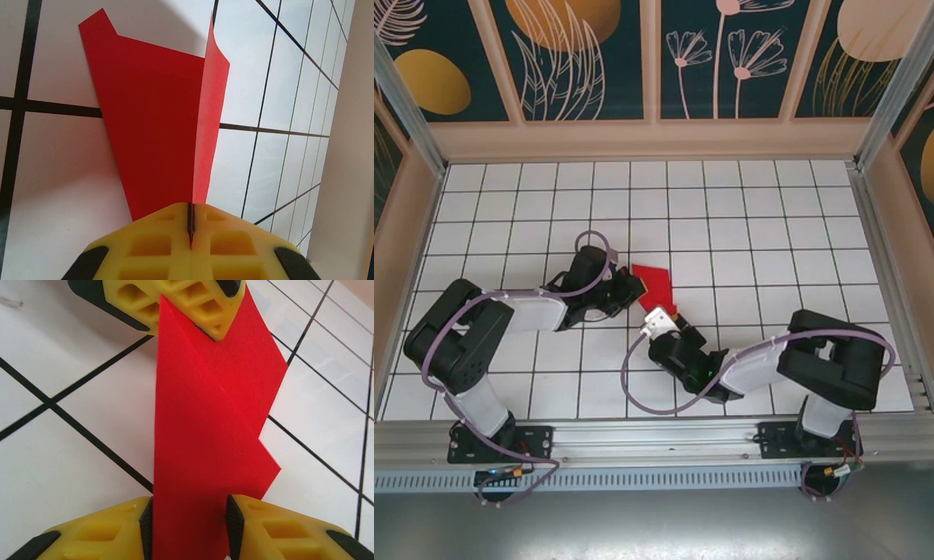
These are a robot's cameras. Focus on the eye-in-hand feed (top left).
From the viewpoint of this photo, the paper plane at 162,118 is 5 inches away.
Relative to my fingers, the paper plane at 162,118 is on my left.
For the jaws to point directly at the paper plane at 162,118, the camera frame direction is up.
